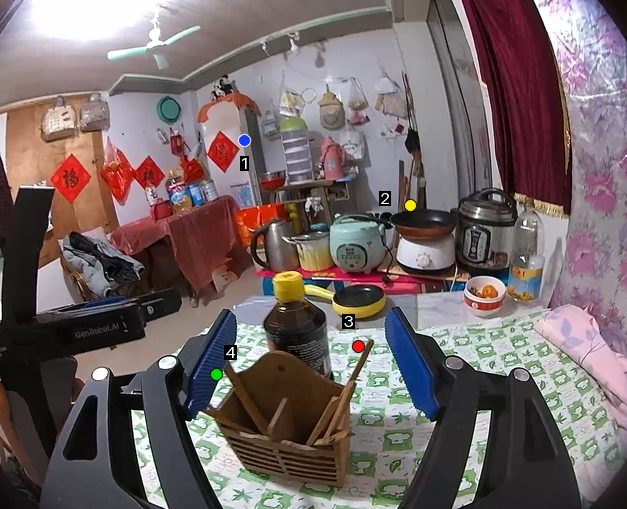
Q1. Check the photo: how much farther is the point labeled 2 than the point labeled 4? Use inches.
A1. ~82.2 inches.

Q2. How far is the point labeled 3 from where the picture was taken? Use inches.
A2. ~21.0 inches.

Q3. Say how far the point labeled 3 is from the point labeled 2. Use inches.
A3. ~76.6 inches.

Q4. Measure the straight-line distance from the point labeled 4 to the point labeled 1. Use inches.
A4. ~98.9 inches.

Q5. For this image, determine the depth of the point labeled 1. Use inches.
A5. ~87.7 inches.

